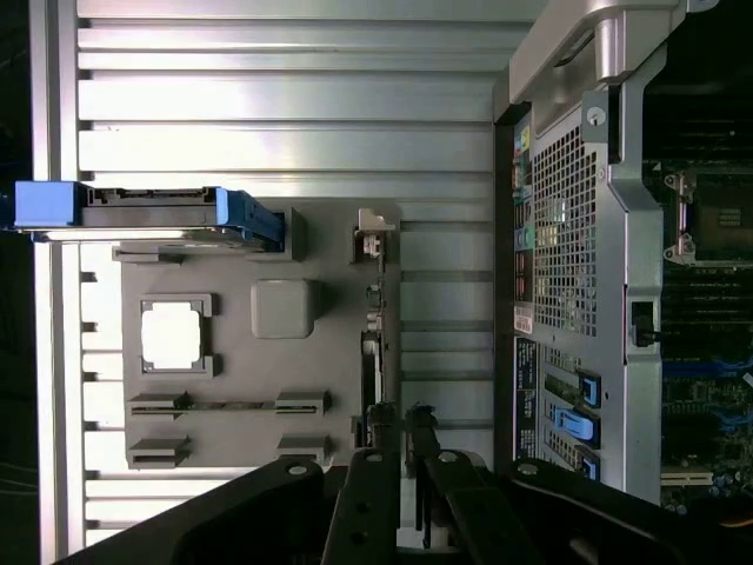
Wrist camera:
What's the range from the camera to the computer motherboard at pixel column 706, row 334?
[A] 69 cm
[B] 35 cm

[B] 35 cm

